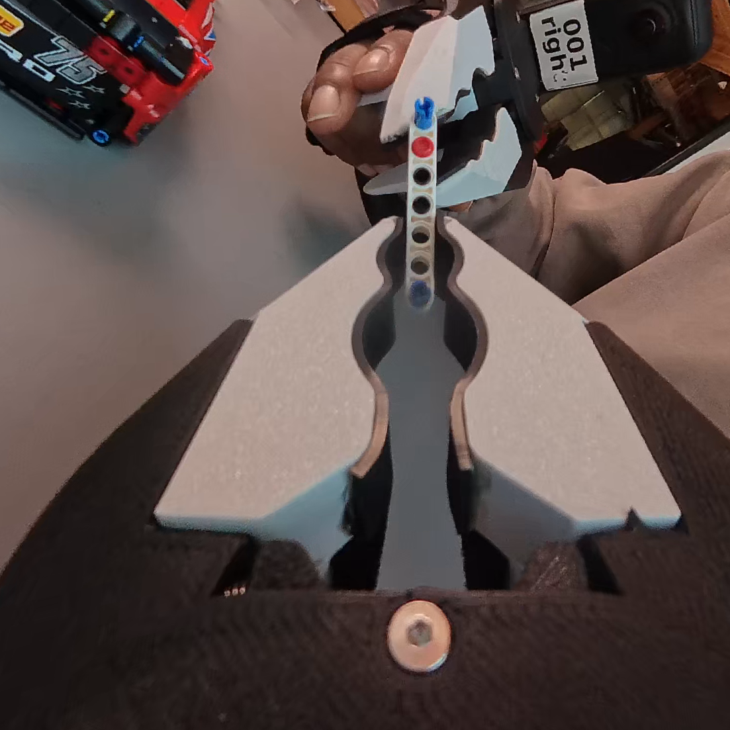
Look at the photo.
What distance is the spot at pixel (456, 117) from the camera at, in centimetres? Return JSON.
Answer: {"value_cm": 22.2}
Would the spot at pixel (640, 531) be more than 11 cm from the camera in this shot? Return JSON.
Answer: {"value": false}
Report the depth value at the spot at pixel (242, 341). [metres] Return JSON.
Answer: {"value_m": 0.094}
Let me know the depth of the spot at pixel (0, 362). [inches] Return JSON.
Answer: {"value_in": 5.4}
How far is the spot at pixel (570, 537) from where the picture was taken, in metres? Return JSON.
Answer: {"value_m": 0.066}
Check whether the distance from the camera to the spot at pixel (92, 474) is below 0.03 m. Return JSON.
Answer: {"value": false}
